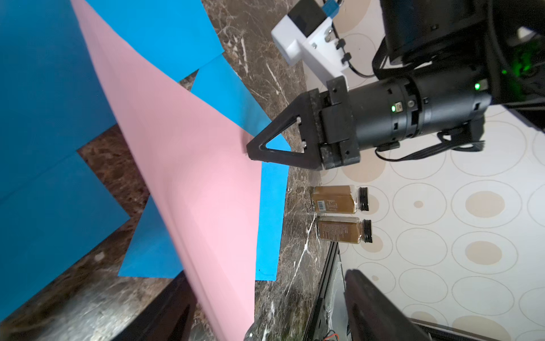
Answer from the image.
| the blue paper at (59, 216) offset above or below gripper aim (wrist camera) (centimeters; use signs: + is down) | -3 |
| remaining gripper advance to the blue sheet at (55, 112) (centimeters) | 3 |
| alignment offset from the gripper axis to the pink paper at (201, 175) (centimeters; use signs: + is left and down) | +6, -1 |
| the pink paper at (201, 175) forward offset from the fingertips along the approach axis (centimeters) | 8 |
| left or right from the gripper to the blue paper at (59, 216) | left |
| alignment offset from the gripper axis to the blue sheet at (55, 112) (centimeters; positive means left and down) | +10, -7 |
